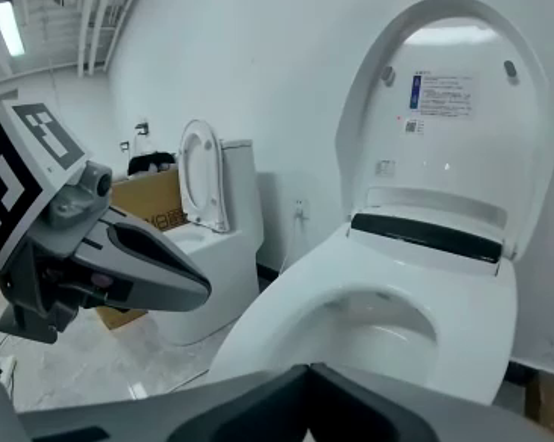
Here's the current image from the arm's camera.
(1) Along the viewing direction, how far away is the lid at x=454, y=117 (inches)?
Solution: 14 in.
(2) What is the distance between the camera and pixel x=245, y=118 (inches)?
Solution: 40 in.
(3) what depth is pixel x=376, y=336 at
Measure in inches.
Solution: 17 in.
